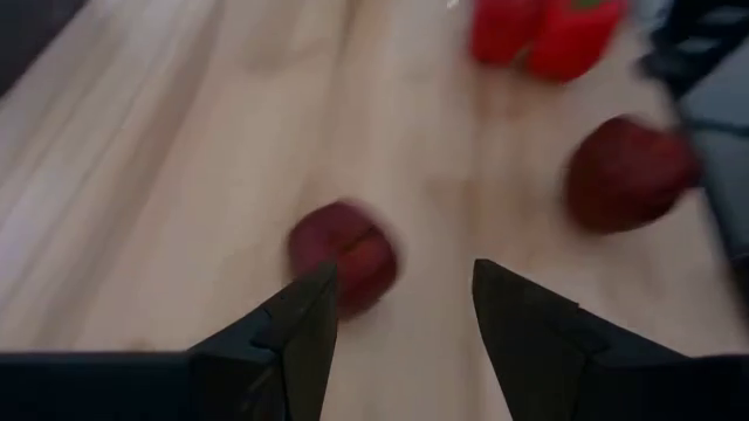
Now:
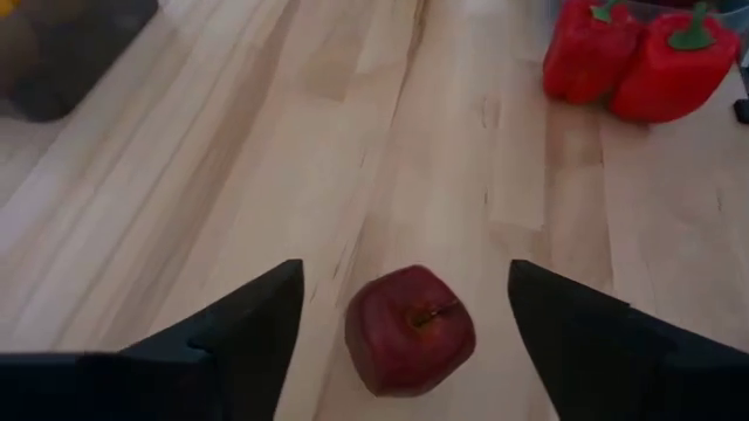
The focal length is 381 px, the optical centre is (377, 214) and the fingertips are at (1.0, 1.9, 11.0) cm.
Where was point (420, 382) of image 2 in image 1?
[356, 300]
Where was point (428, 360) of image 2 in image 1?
[354, 277]
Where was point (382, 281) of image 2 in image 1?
[310, 216]
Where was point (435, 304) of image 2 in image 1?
[357, 232]
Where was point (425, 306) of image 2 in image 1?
[348, 234]
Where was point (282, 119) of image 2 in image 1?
[221, 96]
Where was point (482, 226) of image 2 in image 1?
[415, 177]
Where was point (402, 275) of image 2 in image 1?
[328, 210]
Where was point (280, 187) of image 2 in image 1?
[222, 156]
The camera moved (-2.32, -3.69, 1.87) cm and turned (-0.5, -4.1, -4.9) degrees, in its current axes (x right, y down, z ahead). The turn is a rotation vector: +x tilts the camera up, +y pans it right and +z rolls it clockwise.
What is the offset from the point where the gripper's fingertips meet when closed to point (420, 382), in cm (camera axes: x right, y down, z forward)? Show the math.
In image 1: (356, 300)
Lens distortion: small
Corrected for the turn = (356, 300) rotated by (0.5, 4.1, 4.9) degrees = (376, 295)
Shift in y = 295 − 382 = -87 px
Pixels from centre = 295 − 214 = 81 px
Depth = (focal length × move down − pixels from centre × move ahead) / shift = (381 × (-3.69) − 81 × 1.87) / (-87) = (-1405.89 − 151.47) / (-87) = -1557.36 / (-87) = 17.9 cm
Right of the camera = (x − centre x) × depth / focal length = (420 − 377) × 17.9 / 381 = 2.0 cm
Down from the camera = (y − centre y) × depth / focal length = (382 − 214) × 17.9 / 381 = 7.9 cm
From the fingertips = (right, down, depth) − fingertips = (2.0, 7.9, 17.9) − (1.0, 1.9, 11.0) = (1.0, 6.0, 6.9) cm
If I closed now, would that point be between the fingertips? no
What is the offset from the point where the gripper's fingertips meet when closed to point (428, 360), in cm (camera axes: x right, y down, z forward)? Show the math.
In image 1: (354, 277)
Lens distortion: small
Corrected for the turn = (354, 277) rotated by (0.5, 4.1, 4.9) degrees = (376, 272)
Shift in y = 272 − 360 = -88 px
Pixels from centre = 272 − 214 = 58 px
Depth = (focal length × move down − pixels from centre × move ahead) / shift = (381 × (-3.69) − 58 × 1.87) / (-88) = (-1405.89 − 108.46) / (-88) = -1514.35 / (-88) = 17.2 cm
Right of the camera = (x − centre x) × depth / focal length = (428 − 377) × 17.2 / 381 = 2.3 cm
Down from the camera = (y − centre y) × depth / focal length = (360 − 214) × 17.2 / 381 = 6.6 cm
From the fingertips = (right, down, depth) − fingertips = (2.3, 6.6, 17.2) − (1.0, 1.9, 11.0) = (1.3, 4.7, 6.2) cm
If I closed now, would that point be between the fingertips? no
